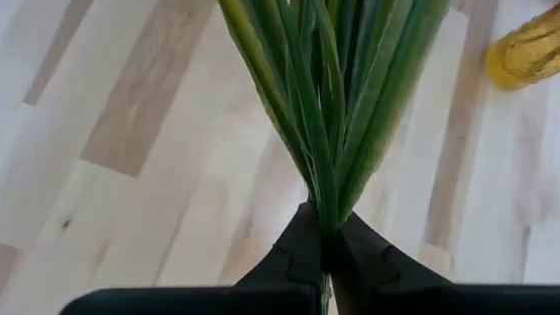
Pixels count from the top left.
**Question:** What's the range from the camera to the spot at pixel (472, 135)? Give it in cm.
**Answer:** I'd say 35.1 centimetres.

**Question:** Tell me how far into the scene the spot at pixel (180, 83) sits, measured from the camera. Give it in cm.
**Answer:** About 28.8 centimetres from the camera.

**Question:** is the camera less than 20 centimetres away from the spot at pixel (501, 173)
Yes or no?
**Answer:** No.

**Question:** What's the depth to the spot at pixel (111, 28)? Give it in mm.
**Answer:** The spot at pixel (111, 28) sits about 284 millimetres away.

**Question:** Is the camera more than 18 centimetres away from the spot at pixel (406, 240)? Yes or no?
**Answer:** Yes.

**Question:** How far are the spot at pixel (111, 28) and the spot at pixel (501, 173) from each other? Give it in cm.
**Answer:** Roughly 41.7 centimetres in a straight line.

